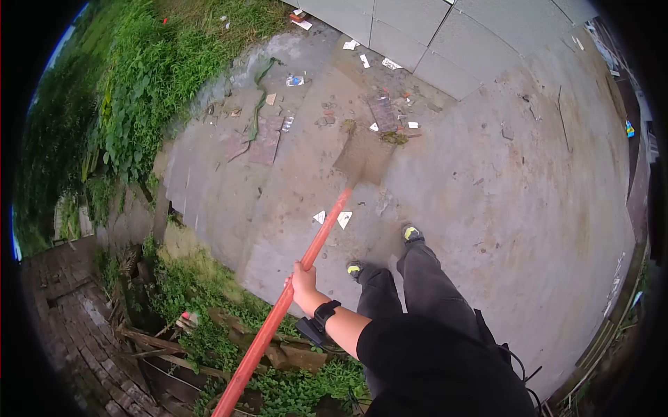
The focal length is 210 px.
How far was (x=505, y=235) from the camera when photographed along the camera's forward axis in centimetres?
103.6

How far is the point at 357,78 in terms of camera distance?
39.45 inches

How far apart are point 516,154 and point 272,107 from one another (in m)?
1.584

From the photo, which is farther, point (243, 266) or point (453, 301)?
point (243, 266)

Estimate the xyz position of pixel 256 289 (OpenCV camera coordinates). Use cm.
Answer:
(-51.9, 48.7, 120.8)

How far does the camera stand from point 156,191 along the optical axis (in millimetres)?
2489

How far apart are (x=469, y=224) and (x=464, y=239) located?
0.089 meters

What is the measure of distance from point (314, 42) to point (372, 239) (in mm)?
1287

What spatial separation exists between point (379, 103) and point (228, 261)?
55.75 inches

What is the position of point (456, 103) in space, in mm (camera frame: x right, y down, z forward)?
(667, -612, 962)

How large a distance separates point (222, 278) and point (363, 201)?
227.7 centimetres

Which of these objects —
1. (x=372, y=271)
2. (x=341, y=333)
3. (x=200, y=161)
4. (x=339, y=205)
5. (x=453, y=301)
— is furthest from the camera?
(x=200, y=161)

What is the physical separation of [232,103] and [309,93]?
757 millimetres

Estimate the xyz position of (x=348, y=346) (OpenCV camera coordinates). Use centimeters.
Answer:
(1.9, 26.0, 35.4)

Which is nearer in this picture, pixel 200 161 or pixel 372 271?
pixel 372 271

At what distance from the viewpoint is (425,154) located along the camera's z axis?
1023 mm

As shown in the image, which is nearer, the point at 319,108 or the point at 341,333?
the point at 341,333

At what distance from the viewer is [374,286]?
2.956 ft

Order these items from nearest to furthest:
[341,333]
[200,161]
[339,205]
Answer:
[341,333] < [339,205] < [200,161]

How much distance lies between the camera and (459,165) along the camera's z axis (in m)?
1.019

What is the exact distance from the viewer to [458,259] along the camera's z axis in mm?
1094

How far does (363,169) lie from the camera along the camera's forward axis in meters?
1.026

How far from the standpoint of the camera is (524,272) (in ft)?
3.451
